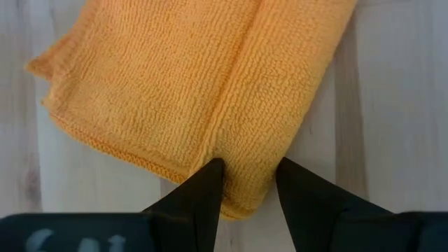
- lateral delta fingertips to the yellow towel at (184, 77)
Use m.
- left: 0.031 m
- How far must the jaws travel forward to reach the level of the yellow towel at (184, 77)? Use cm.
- about 1.8 cm
